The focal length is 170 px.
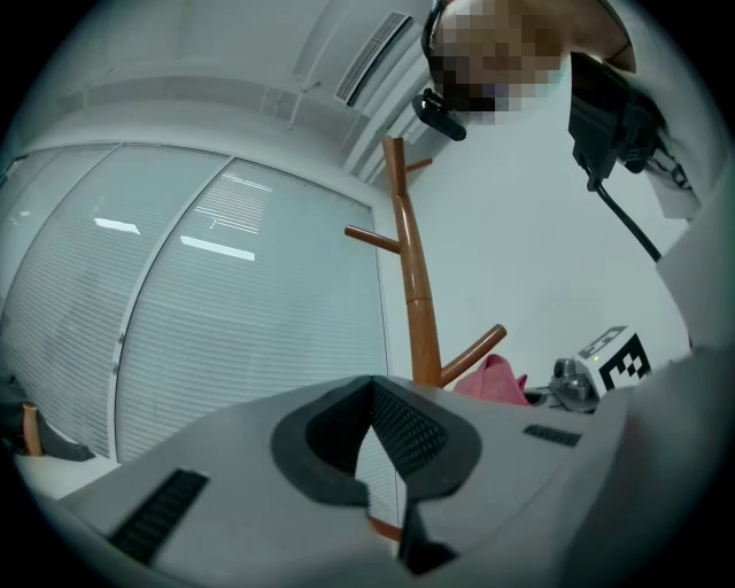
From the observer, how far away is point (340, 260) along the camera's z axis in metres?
0.864

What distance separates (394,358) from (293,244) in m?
0.720

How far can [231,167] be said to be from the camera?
26.06 inches

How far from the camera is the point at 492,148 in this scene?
2.342ft

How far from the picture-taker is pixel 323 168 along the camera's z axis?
1081mm

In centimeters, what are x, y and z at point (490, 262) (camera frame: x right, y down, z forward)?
(55.4, -14.0, 69.5)

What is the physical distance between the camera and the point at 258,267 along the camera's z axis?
2.025 feet

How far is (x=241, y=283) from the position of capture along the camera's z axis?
0.558m

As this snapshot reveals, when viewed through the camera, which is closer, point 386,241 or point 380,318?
point 386,241

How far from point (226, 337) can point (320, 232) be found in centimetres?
64.3

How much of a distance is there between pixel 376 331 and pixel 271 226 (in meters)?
0.694

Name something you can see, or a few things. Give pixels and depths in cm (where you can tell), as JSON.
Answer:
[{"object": "cloth", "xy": [494, 380]}, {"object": "pole", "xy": [412, 287], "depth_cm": 18.4}]

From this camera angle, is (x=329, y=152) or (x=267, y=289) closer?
(x=267, y=289)

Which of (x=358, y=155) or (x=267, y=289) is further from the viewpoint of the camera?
(x=358, y=155)

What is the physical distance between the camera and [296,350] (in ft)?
1.940

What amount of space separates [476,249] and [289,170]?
1149 mm

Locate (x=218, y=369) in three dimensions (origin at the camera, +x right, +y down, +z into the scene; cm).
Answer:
(-48.3, 24.5, 42.4)

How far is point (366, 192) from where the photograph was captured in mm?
1259
